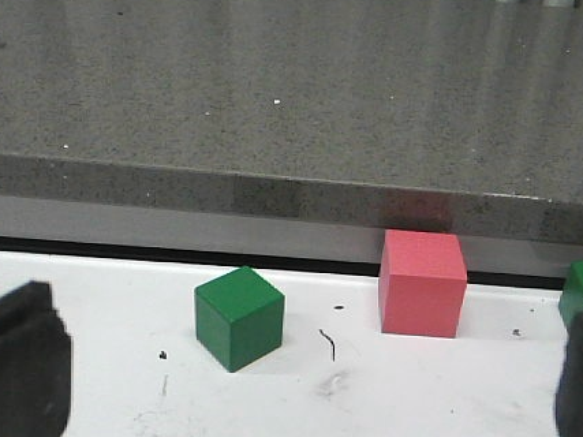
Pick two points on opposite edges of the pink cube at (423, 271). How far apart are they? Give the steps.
True size ≈ 8.0 cm
Edge pixels: (418, 334), (427, 233)
Size in pixels = sqrt((427 - 418)^2 + (334 - 233)^2) = 101 px
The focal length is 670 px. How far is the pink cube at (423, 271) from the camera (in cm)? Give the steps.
Depth = focal length * true size / size in pixels = 670 * 8.0 / 101 = 53.1 cm
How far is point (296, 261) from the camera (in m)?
0.592
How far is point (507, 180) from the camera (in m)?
0.570
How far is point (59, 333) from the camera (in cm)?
9.2
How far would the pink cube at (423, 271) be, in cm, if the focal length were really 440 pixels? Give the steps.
Depth = focal length * true size / size in pixels = 440 * 8.0 / 101 = 34.9 cm
